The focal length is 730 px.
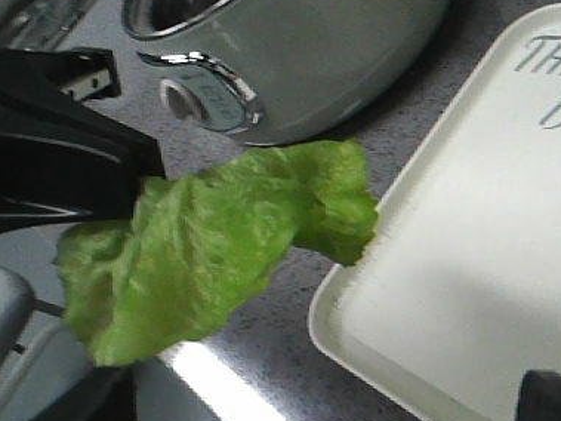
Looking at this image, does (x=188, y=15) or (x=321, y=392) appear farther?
(x=188, y=15)

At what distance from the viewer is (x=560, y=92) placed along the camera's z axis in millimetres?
433

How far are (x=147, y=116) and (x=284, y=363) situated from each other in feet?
1.387

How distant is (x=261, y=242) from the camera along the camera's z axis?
0.202 meters

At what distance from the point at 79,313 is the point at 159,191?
0.046m

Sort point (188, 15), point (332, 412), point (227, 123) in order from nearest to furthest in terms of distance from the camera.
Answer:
point (332, 412) → point (227, 123) → point (188, 15)

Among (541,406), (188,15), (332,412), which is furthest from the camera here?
(188,15)

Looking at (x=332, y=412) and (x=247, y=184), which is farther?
(x=332, y=412)

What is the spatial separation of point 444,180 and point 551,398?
0.349m

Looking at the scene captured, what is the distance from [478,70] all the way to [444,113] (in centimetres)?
3.8

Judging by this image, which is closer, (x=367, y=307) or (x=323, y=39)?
(x=367, y=307)

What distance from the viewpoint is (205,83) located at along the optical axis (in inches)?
19.67

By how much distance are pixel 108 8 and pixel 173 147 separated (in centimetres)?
47.9

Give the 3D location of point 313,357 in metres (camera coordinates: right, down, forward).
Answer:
(0.019, 0.087, 0.431)

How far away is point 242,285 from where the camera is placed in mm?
198

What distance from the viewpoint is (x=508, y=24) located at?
0.508 metres

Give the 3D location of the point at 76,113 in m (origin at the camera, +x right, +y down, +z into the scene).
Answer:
(-0.063, -0.030, 0.236)

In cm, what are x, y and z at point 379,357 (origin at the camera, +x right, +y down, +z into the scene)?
(5.3, 8.0, 39.1)

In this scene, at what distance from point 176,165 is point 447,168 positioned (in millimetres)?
309

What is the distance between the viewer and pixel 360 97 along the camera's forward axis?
0.503 m

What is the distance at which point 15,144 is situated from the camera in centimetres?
22.2

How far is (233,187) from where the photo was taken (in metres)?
0.215

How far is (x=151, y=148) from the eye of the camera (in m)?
0.225
